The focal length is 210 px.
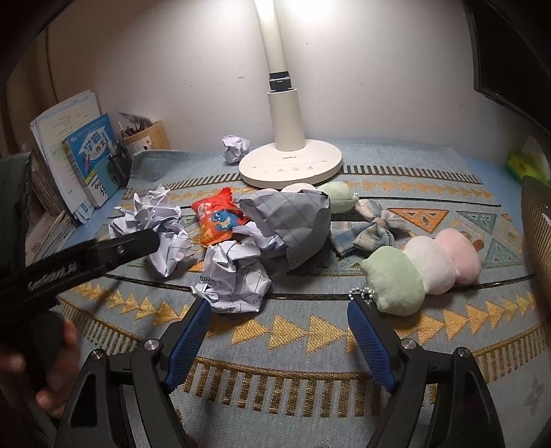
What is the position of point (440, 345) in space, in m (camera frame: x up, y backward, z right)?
(-0.069, -0.102, 0.112)

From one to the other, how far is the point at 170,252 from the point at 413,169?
0.334 metres

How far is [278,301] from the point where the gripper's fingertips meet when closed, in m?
0.025

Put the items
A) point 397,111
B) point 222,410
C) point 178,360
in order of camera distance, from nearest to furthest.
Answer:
point 178,360
point 222,410
point 397,111

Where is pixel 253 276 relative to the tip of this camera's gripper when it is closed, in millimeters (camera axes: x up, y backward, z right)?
(14, -21, -19)

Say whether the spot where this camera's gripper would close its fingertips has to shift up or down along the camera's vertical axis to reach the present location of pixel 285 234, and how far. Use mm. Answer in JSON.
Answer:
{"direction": "up", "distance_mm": 43}

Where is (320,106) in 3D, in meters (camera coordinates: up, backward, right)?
(0.238, -0.305, 0.074)

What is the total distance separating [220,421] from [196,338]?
0.066 meters

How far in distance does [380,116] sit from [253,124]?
9.20 inches

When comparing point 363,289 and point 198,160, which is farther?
point 198,160

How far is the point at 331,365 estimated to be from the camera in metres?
0.114

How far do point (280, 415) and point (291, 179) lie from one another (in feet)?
0.761

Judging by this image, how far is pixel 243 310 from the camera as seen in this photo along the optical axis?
14.4 centimetres

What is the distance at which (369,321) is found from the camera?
87mm

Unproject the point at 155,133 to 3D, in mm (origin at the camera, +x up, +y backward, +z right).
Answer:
(218, -323, -240)

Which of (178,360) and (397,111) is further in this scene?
(397,111)

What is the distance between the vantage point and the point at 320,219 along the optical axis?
14.2cm

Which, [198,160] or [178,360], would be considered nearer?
[178,360]

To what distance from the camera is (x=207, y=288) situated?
0.145 m

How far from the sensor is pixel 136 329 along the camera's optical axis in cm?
14.9

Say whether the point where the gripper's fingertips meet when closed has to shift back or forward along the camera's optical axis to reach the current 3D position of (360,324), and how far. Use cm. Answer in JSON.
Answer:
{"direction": "back", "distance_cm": 3.6}

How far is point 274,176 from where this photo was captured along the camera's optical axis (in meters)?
0.254

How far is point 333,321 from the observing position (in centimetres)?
13.5

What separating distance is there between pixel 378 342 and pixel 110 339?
0.219 m

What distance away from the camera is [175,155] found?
366 millimetres

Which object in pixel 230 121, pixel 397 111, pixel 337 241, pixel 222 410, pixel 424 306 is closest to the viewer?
pixel 222 410

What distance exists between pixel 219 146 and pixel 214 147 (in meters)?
0.014
